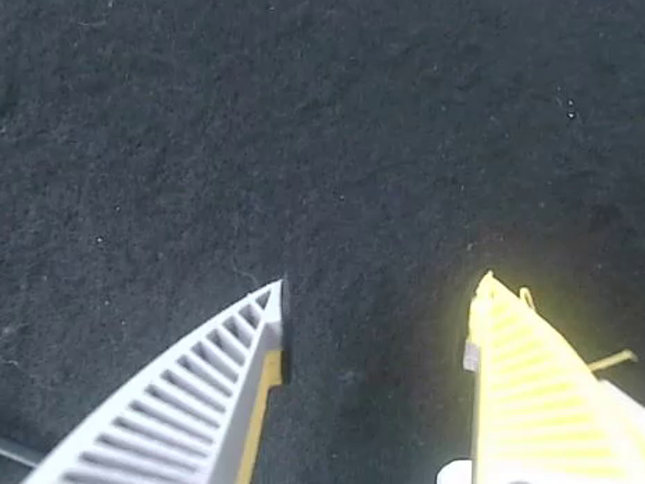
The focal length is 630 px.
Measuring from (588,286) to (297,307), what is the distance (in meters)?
0.091

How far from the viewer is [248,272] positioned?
19.9 centimetres

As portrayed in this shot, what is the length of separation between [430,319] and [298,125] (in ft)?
0.278

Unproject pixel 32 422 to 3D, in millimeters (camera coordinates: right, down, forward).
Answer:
(-78, 49, 179)

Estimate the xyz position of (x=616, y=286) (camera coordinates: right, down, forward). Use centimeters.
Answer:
(9.2, 1.4, 19.6)

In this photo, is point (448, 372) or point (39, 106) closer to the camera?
point (448, 372)

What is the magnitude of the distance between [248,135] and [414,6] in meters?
0.092

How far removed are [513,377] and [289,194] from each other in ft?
0.393

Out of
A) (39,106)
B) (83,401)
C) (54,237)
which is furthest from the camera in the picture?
(39,106)

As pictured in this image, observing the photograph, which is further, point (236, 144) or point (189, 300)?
point (236, 144)

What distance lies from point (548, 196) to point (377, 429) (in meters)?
0.097

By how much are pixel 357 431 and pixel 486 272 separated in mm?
63

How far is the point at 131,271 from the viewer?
19.9cm

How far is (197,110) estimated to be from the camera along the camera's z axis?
0.750ft

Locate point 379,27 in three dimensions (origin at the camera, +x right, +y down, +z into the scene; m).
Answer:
(0.023, -0.086, 0.249)

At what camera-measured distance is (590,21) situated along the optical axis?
25.0 cm

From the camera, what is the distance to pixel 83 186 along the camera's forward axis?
0.214 m

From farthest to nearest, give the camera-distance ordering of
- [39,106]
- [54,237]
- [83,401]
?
1. [39,106]
2. [54,237]
3. [83,401]

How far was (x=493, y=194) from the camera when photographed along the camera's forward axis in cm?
21.2

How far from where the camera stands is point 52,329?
0.626ft

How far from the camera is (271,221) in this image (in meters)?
0.207

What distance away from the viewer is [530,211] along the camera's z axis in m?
0.208

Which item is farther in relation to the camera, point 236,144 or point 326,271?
point 236,144
